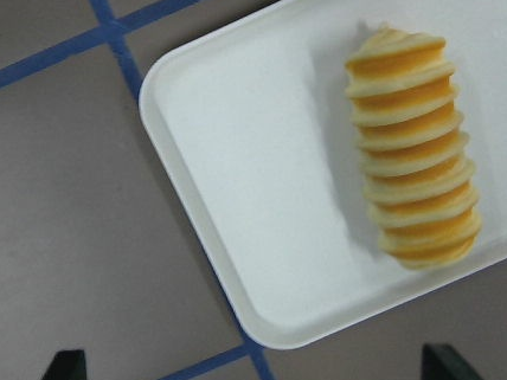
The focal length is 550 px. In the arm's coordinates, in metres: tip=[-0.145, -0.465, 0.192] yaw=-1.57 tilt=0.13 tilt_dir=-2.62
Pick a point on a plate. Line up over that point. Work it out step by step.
Plate: pixel (245, 107)
Going straight down, the gripper lands at: (207, 180)
Gap right in the picture: about 0.025 m
Gap up in the picture: about 0.047 m
Picture right, in the arm's axes = (cos(yaw), sin(yaw)) = (cos(-1.57), sin(-1.57)) = (0.001, -1.000)
Picture up, in the arm's axes = (-sin(yaw), cos(yaw)) = (1.000, 0.001)
Move = gap right * picture right + gap up * picture up = 0.025 * (0.001, -1.000) + 0.047 * (1.000, 0.001) = (0.047, -0.025) m
Target = tip + move = (-0.145, -0.465) + (0.047, -0.025) = (-0.098, -0.490) m
Distance to move = sqrt(0.047^2 + (-0.025)^2) = 0.053 m
Lined up before moving (within 0.02 m)? 0.053 >= 0.02, so no
